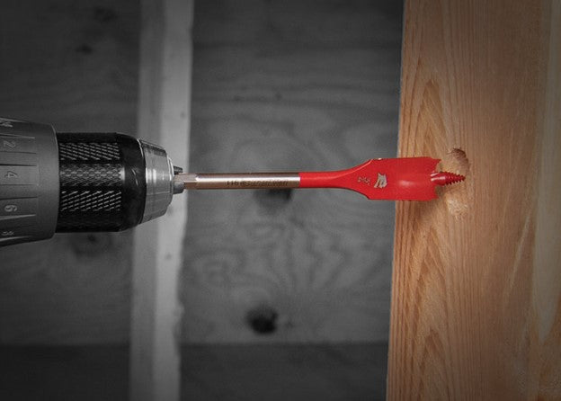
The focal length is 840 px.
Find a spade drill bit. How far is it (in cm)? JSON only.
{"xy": [349, 179], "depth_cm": 38.3}
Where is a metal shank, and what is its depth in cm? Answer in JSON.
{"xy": [239, 181], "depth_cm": 38.5}
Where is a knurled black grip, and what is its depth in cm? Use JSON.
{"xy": [100, 182], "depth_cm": 36.8}
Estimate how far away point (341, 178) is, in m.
0.384
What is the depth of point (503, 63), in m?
0.308
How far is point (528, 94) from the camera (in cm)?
29.5
